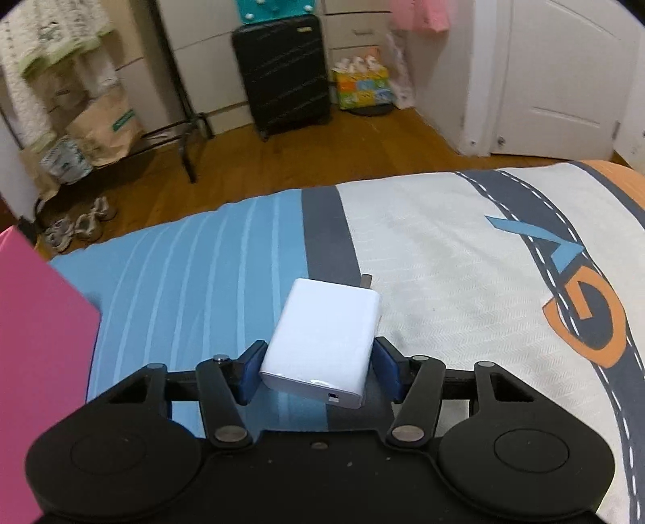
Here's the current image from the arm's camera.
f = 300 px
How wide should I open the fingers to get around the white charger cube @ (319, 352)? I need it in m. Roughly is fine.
0.04 m
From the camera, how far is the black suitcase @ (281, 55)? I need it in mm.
941 mm
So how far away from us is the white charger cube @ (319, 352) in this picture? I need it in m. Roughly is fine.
0.12 m
